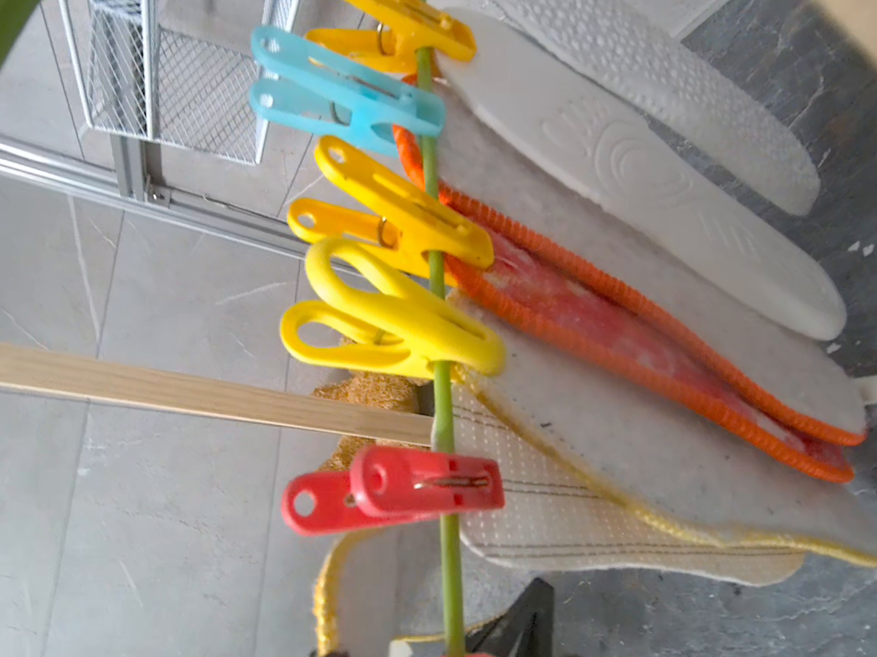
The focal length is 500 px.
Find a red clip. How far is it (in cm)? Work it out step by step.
Position in the image: (398, 484)
Opposite edges: (385, 446), (395, 524)
Size in the image = sqrt((395 - 385)^2 + (524 - 446)^2) = 79 px
Real size: about 1.5 cm
Distance from the camera = focal length * real size / size in the image = 500 * 1.5 / 79 = 9.5 cm
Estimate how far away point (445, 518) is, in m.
0.121
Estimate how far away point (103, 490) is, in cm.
65.3
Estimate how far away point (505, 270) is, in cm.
15.4
